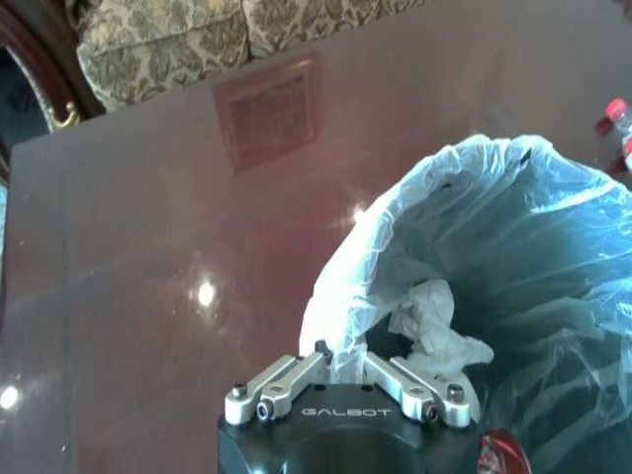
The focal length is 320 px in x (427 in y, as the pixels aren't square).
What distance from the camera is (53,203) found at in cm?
60.9

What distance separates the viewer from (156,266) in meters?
0.533

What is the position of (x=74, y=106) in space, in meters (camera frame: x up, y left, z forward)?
(0.321, 0.790, 1.057)

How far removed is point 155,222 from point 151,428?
27.6cm

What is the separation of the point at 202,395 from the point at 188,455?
5.6 cm

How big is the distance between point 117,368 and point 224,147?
36.4cm

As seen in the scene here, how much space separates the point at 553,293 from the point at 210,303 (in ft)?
1.415

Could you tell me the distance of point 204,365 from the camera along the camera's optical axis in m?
0.450

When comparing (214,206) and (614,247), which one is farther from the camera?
(214,206)

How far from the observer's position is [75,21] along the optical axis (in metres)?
0.993

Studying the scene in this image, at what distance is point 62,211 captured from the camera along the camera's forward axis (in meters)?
0.599

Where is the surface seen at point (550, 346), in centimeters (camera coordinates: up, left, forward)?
(-7.0, -19.9, 26.8)

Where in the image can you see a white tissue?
(434, 335)

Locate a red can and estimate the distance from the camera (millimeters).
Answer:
(498, 454), 245 millimeters

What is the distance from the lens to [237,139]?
26.75 inches

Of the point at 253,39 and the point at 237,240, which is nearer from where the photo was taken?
the point at 237,240

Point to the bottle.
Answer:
[617, 125]

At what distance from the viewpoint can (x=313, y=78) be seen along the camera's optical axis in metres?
0.779

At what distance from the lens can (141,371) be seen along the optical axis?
1.470 ft

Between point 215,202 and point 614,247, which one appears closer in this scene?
point 614,247
